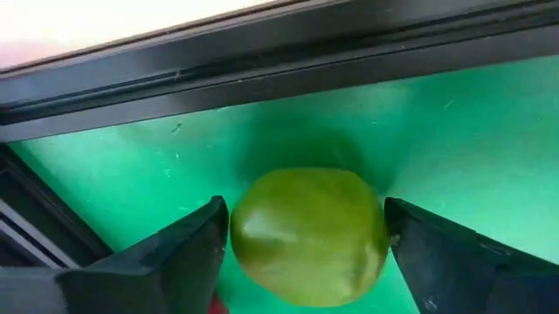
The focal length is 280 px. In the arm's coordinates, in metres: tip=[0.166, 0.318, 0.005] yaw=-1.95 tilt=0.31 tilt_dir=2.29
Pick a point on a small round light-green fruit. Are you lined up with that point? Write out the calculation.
Small round light-green fruit: at (307, 235)
Going straight down, the gripper lands at: (308, 209)
Offset right in the picture ≈ 0.001 m
Offset up in the picture ≈ 0.008 m (as if seen from straight overhead; perspective puts the point's pixel below the landing spot)
Picture right, in the arm's axes = (cos(yaw), sin(yaw)) = (cos(-1.95), sin(-1.95)) = (-0.370, -0.929)
Picture up, in the arm's axes = (-sin(yaw), cos(yaw)) = (0.929, -0.370)
Move = offset right × picture right + offset up × picture up = 0.001 × (-0.370, -0.929) + 0.008 × (0.929, -0.370) = (0.007, -0.004) m
Target = tip + move = (0.166, 0.318) + (0.007, -0.004) = (0.173, 0.314) m
Distance to move = √(0.007² + (-0.004)²) = 0.008 m
Lined up (within 0.02 m)? 0.008 < 0.02, so yes
